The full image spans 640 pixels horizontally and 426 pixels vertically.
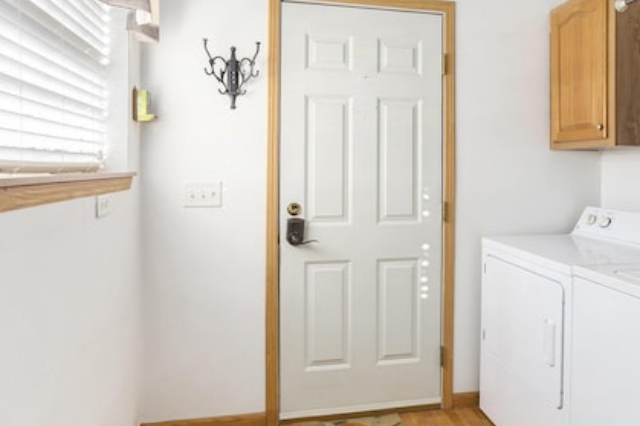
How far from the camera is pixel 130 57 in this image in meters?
2.10

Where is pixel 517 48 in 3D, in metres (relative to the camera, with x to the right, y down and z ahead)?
(1.04, -0.87, 2.48)

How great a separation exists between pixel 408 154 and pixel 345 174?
0.34 metres

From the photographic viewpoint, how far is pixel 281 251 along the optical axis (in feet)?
7.93

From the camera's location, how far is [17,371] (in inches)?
47.2

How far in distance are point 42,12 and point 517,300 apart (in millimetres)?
2011

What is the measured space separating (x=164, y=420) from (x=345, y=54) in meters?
1.95

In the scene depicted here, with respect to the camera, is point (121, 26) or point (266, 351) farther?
point (266, 351)

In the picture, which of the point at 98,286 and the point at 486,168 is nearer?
the point at 98,286

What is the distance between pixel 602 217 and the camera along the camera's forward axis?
236cm

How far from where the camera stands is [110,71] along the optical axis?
2039 mm

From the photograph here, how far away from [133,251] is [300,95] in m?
1.03

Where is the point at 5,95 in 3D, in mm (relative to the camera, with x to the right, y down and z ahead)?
(-727, -276, 1203)

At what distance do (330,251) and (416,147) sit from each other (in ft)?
2.24

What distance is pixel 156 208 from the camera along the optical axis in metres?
2.34

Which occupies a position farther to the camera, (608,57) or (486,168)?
(486,168)

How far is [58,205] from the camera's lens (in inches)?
55.7

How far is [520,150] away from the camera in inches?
99.4

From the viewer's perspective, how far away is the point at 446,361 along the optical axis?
8.28 ft

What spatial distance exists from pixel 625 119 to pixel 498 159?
64 centimetres

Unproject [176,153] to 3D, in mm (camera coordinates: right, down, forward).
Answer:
(-656, -278, 2325)
